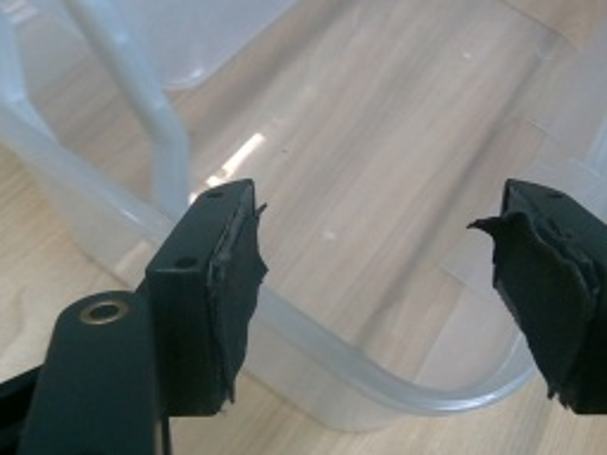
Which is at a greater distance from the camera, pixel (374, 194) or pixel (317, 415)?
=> Pixel (374, 194).
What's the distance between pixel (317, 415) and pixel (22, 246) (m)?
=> Roughly 0.145 m.
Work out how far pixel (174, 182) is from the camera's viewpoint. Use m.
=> Roughly 0.133 m.
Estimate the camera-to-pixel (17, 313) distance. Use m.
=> Roughly 0.218 m.
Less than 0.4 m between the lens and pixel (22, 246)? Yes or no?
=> Yes.
